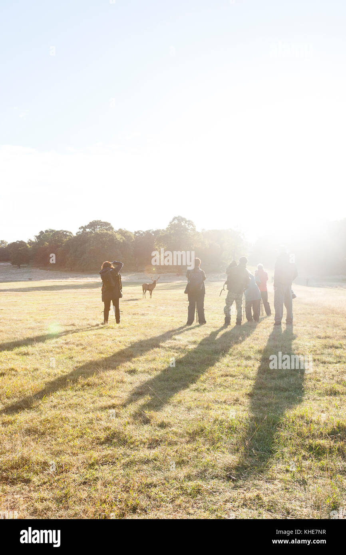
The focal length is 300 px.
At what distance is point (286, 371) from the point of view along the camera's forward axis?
6.76 meters

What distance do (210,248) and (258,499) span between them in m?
69.4

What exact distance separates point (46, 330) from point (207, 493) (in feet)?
30.6

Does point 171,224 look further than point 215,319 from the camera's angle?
Yes

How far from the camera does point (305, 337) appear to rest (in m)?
10.0

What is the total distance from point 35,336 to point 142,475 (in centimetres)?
786

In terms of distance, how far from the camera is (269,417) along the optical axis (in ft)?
15.0

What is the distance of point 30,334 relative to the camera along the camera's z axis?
1012 centimetres

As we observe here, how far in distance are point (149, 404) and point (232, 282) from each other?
7.65 meters

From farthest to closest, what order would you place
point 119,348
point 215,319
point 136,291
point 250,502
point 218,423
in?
point 136,291, point 215,319, point 119,348, point 218,423, point 250,502

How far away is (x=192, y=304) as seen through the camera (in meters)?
12.2

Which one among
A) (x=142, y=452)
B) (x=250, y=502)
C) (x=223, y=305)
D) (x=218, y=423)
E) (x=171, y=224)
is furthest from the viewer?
(x=171, y=224)

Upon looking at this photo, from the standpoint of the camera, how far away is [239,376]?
642 centimetres

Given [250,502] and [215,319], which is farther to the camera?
[215,319]

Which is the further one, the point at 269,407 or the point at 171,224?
the point at 171,224

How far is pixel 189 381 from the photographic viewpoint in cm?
614

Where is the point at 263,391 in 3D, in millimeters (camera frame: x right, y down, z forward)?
(1669, 2111, 5617)

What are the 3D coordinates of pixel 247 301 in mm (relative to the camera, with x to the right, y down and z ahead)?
(3197, 1032, 13000)

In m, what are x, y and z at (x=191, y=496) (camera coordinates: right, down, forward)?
(0.18, 2.17, 3.02)

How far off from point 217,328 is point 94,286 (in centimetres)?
3351

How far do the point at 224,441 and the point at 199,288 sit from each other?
8151mm

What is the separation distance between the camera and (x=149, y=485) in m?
3.17

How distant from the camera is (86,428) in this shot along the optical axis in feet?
14.0
